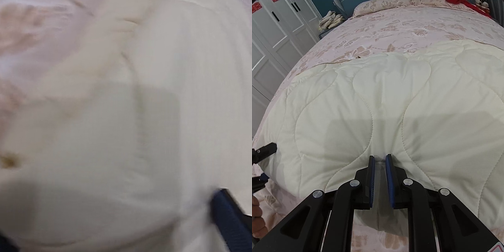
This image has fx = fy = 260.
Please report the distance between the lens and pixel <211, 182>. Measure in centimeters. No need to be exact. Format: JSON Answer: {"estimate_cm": 13}
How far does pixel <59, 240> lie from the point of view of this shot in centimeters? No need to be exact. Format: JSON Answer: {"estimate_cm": 9}
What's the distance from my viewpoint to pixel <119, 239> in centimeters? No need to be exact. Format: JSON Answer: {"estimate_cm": 10}
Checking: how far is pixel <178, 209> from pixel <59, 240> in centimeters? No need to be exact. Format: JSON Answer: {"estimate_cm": 6}
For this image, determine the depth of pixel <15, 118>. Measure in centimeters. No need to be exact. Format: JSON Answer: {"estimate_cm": 12}
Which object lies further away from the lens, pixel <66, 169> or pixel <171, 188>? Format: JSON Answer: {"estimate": "pixel <171, 188>"}
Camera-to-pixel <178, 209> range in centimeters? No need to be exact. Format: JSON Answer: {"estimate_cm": 12}
